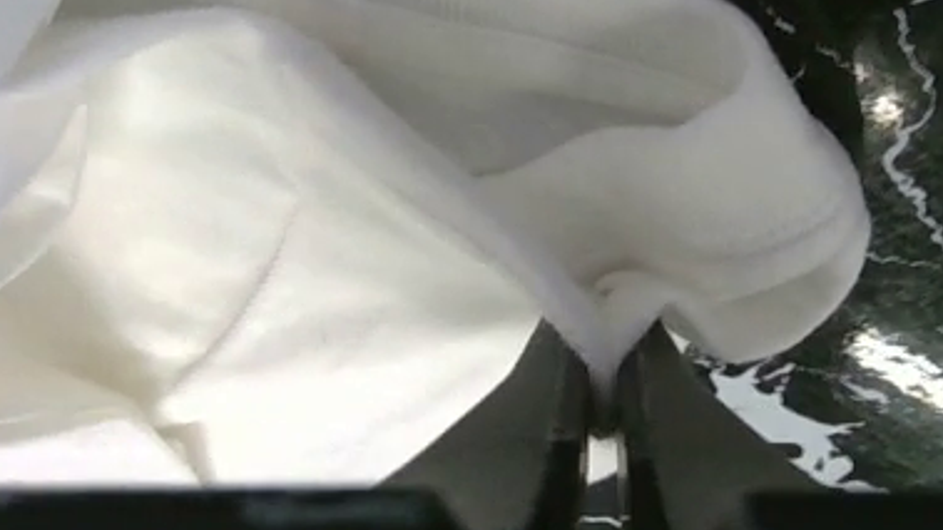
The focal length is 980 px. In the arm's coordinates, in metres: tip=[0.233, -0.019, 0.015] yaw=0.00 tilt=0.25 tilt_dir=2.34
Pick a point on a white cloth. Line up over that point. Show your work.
White cloth: at (337, 128)
Spot straight below the gripper: (612, 282)
Offset right in the image ~ -0.034 m
Offset up in the image ~ 0.035 m
Image right, in the arm's axes = (cos(yaw), sin(yaw)) = (cos(0.00), sin(0.00)) = (1.000, 0.000)
Image up, in the arm's axes = (-sin(yaw), cos(yaw)) = (0.000, 1.000)
Move = offset right * image right + offset up * image up = -0.034 * (1.000, 0.000) + 0.035 * (0.000, 1.000) = (-0.034, 0.035) m
New position = tip + move = (0.233, -0.019) + (-0.034, 0.035) = (0.199, 0.016) m
Length of the move = sqrt((-0.034)**2 + 0.035**2) = 0.049 m
Lined up before the move (within 0.02 m)? 0.049 >= 0.02, so no
